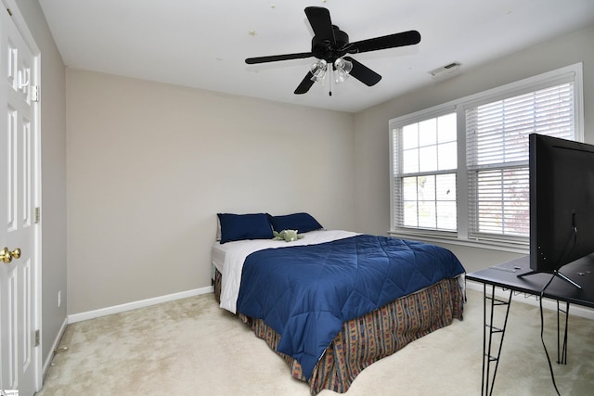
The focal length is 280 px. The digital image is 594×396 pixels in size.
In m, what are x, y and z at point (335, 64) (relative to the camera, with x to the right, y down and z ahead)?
(0.29, -1.00, 2.10)

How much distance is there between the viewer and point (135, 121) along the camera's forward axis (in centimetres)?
312

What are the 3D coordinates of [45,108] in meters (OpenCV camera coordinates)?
(-1.82, -0.65, 2.03)

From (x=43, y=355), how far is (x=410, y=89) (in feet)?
14.8

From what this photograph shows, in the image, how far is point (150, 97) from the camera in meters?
3.21

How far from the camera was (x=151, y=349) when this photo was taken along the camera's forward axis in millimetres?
2197

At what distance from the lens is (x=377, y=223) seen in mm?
4480

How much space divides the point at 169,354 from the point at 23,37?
2.25 meters

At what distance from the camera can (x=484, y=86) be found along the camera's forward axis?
10.3 feet

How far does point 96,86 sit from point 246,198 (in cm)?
203

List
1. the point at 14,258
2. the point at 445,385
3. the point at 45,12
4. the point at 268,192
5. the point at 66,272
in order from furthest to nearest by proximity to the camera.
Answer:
the point at 268,192 → the point at 66,272 → the point at 45,12 → the point at 445,385 → the point at 14,258

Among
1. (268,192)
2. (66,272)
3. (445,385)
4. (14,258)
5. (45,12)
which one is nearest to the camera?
(14,258)

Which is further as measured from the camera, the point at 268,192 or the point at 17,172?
the point at 268,192

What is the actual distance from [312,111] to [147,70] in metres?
2.32

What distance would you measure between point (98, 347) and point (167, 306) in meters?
0.86

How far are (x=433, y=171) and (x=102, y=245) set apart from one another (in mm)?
4036

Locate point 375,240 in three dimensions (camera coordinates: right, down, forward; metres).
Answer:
(0.83, 0.45, 2.97)

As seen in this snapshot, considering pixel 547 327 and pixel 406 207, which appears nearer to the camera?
pixel 547 327

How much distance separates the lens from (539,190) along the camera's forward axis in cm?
102

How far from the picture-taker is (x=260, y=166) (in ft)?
12.8

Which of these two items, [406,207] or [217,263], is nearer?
[217,263]

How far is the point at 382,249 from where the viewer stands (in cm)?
256

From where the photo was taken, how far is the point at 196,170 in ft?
11.3
